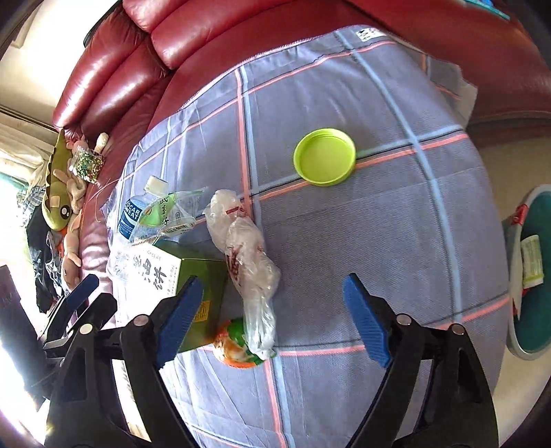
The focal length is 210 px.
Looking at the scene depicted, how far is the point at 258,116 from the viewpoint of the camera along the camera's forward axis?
0.236m

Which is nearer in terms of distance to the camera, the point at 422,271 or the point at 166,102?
the point at 422,271

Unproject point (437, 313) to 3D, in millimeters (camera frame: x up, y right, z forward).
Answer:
(-70, 127, 114)

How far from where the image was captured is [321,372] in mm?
146

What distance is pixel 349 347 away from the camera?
0.464 feet

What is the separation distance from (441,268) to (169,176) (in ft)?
1.160

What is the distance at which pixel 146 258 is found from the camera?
18.0cm

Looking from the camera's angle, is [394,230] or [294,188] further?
[294,188]

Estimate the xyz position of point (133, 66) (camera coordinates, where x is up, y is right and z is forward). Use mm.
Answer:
(661, -590, 567)

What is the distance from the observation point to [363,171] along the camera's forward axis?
16.6cm

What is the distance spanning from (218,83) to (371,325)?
1.217 ft

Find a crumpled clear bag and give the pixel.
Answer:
(248, 255)

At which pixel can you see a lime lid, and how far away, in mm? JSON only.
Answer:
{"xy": [324, 161], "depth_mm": 182}

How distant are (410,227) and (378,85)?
6.04 inches

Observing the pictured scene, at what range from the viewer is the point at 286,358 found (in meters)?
0.163

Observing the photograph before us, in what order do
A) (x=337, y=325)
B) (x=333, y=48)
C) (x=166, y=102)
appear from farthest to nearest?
(x=166, y=102) > (x=333, y=48) > (x=337, y=325)

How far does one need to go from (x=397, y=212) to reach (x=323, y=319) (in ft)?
0.345

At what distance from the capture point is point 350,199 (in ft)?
0.550

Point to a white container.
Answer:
(532, 262)

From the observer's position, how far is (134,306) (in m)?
0.182
